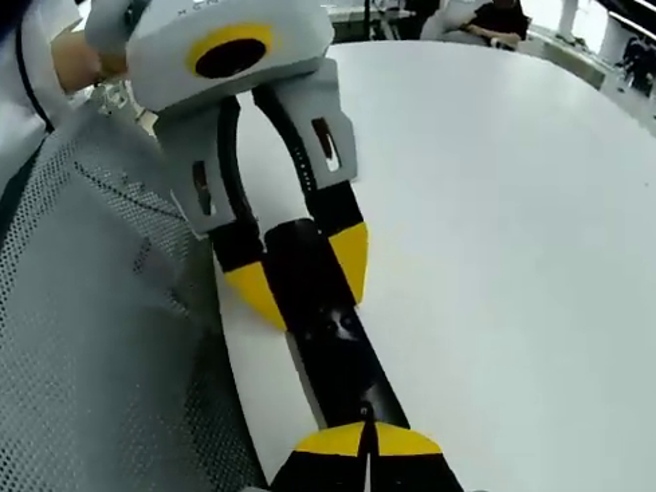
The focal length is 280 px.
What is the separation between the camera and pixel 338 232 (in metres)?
0.145

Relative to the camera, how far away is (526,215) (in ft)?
0.650

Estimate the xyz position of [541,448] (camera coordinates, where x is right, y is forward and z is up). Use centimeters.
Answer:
(11.9, 9.5, -11.3)

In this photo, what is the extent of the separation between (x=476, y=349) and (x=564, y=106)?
0.548 metres

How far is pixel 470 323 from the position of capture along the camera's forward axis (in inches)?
5.96

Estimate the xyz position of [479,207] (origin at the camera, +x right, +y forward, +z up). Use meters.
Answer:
(0.122, 0.207, 0.035)

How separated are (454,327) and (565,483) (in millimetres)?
132

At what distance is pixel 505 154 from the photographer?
25.2 cm

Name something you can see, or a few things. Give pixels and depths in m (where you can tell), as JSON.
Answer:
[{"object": "remote", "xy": [337, 338], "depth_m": 0.144}, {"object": "mesh chair", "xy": [82, 345]}]

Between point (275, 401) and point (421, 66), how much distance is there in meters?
0.571

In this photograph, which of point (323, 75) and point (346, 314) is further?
point (346, 314)

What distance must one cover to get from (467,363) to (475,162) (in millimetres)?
197

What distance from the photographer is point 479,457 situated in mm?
103

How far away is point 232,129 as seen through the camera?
0.131 m

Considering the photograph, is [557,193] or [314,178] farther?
[557,193]

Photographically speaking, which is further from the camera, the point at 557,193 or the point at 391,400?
the point at 557,193

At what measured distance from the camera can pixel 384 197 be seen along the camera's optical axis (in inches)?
8.80

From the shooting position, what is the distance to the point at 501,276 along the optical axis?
0.167 metres
